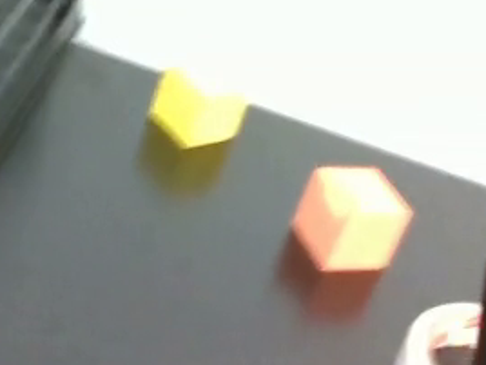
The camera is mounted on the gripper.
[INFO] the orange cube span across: 56 millimeters
